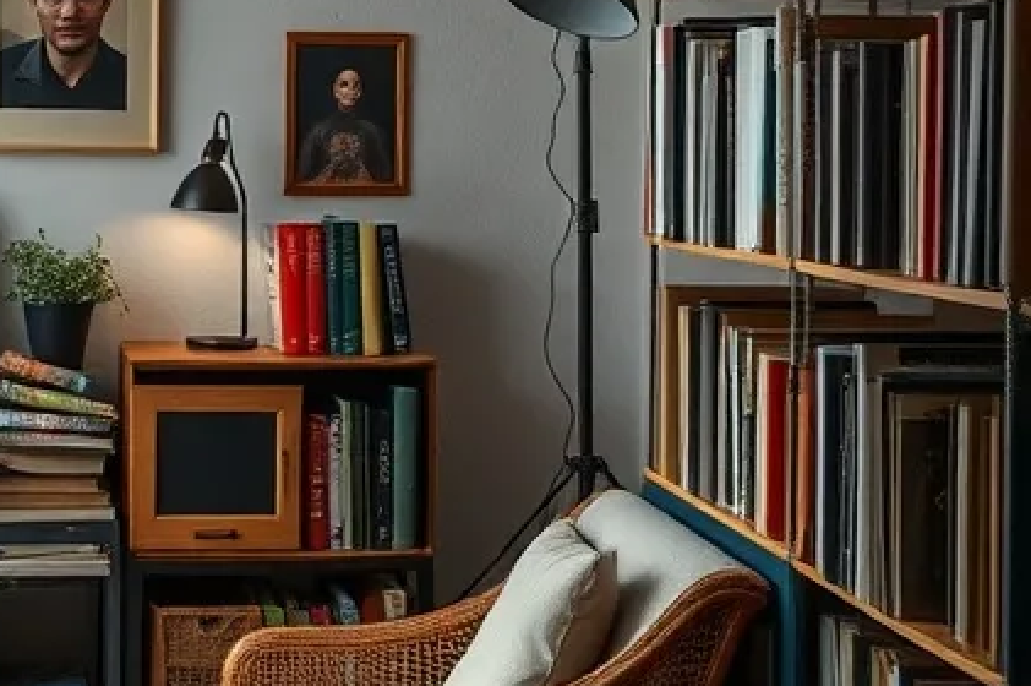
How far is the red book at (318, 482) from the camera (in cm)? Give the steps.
Edge pixels: (317, 413), (316, 551)
True size ~ 32.0 cm
Size in pixels = sqrt((317 - 316)**2 + (551 - 413)**2) = 138 px
Focal length ~ 2640 px
Depth = focal length * true size / size in pixels = 2640 * 32.0 / 138 = 612.2 cm
